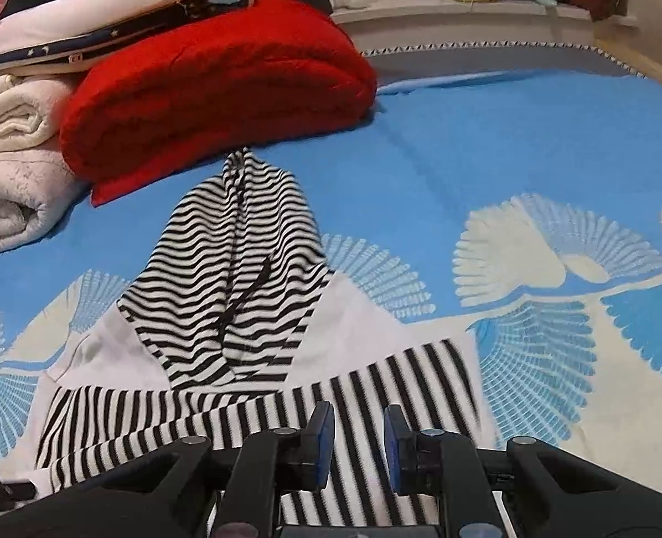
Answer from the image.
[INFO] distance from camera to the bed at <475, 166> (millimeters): 544
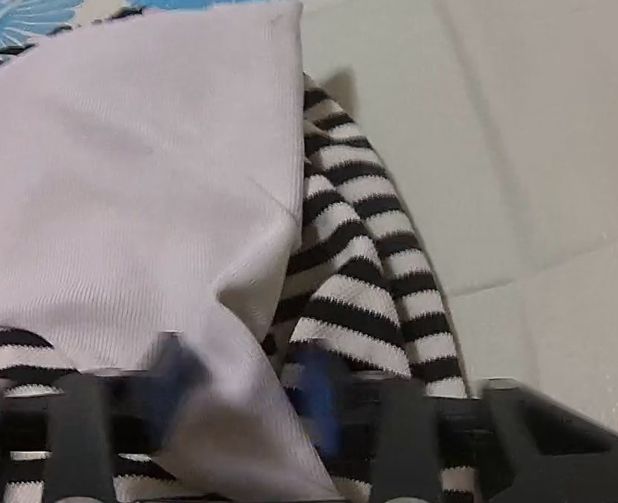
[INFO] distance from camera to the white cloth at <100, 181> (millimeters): 162
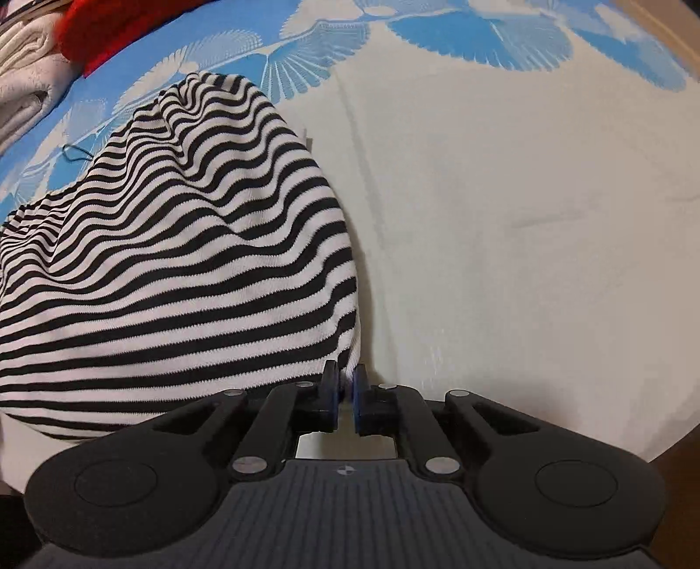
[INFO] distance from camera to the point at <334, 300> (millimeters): 162
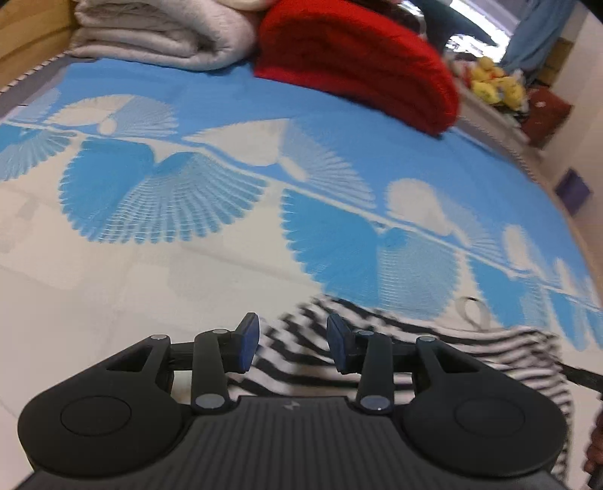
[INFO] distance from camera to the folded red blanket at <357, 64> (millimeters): 535
